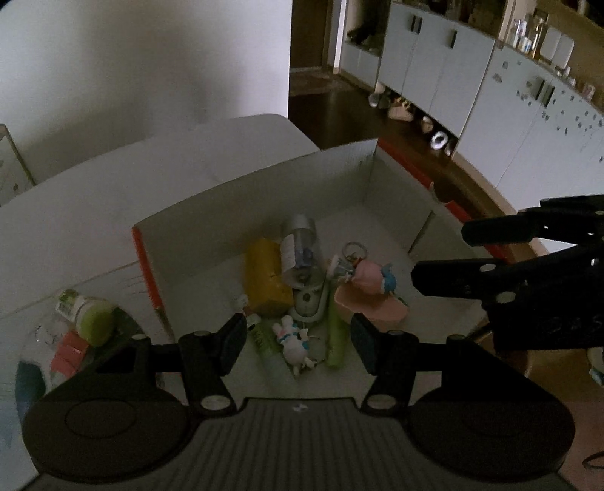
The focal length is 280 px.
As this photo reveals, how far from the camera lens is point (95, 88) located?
75.2cm

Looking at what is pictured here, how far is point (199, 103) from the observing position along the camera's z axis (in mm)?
1054

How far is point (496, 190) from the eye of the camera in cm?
151.1

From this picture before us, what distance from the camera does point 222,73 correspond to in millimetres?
988

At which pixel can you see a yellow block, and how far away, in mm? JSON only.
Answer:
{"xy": [264, 281], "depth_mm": 275}

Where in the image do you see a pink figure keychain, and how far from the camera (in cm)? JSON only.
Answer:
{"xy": [368, 274], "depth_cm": 27.4}

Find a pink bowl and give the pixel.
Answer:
(368,308)

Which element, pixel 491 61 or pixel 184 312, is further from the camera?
pixel 491 61

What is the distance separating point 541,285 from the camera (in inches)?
2.95

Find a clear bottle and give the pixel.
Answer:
(300, 249)

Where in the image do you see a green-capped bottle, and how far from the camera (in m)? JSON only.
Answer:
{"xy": [88, 319], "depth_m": 0.231}

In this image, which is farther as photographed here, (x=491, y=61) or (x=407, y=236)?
(x=491, y=61)

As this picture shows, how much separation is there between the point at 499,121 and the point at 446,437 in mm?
1926

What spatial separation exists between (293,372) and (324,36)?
10.439 ft

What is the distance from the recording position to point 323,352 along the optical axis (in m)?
0.268

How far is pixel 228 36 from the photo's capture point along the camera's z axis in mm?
858

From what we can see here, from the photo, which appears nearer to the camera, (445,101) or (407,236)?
(407,236)

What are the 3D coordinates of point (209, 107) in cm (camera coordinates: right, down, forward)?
(-39.7, -64.6, 109.2)

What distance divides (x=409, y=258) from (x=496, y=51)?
174.6 centimetres

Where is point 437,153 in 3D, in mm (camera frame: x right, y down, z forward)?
(1041, -753, 1851)

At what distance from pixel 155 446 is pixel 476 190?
207.7 cm

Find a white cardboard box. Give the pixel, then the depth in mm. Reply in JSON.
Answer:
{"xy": [271, 189], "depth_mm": 283}

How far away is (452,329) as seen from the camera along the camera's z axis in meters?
0.285
